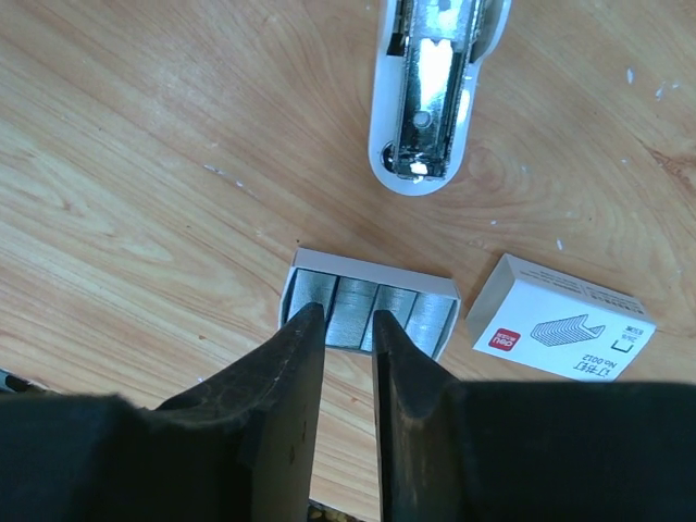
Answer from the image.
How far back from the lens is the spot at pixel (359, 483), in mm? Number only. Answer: 213
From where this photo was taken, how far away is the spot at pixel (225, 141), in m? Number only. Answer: 0.139
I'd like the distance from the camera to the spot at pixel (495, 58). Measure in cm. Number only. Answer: 12.7
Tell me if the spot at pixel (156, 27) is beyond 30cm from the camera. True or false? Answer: false
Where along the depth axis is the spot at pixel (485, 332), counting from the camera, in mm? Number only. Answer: 151
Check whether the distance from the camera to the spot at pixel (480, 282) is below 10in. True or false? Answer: true
